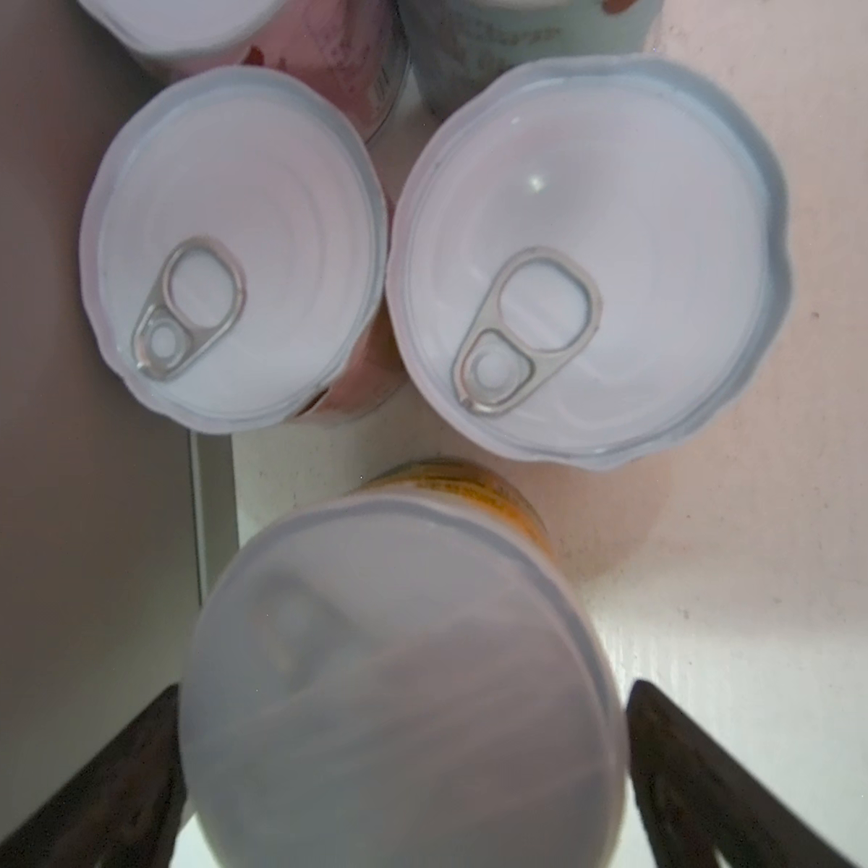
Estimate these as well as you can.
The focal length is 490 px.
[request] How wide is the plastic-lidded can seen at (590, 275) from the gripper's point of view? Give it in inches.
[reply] Roughly 2.9 in.
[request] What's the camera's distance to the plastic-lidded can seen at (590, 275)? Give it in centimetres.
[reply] The camera is 9.2 cm from the plastic-lidded can seen at (590, 275).
